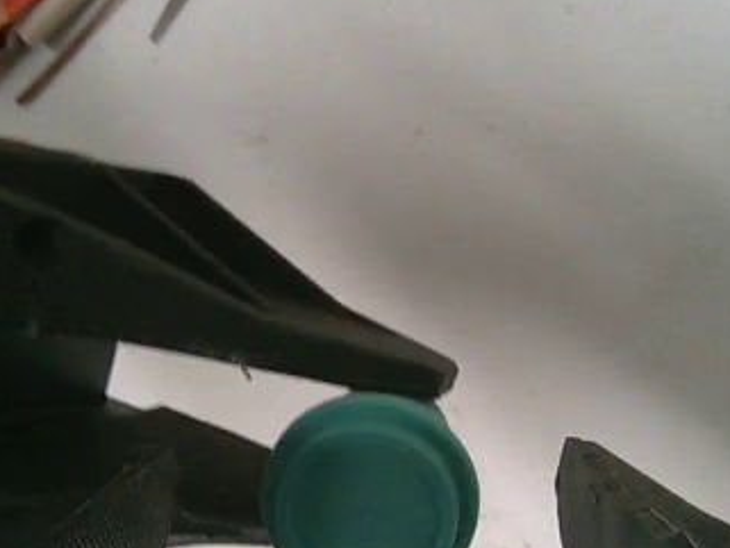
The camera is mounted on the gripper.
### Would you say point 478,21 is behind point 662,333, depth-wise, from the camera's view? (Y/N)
Y

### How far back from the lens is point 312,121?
approx. 0.409 metres

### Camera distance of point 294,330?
approx. 0.158 metres

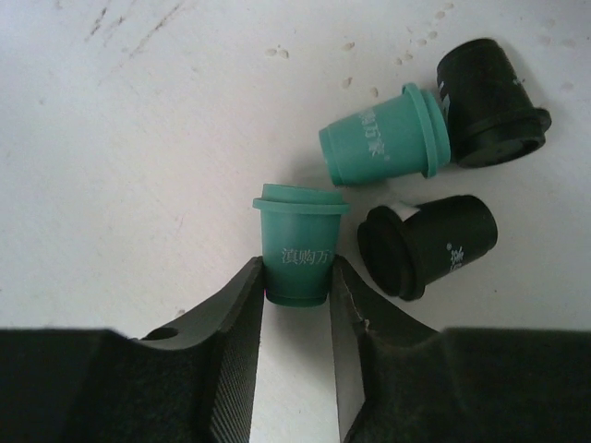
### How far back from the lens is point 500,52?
approx. 0.129 metres

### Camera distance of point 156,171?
approx. 0.156 metres

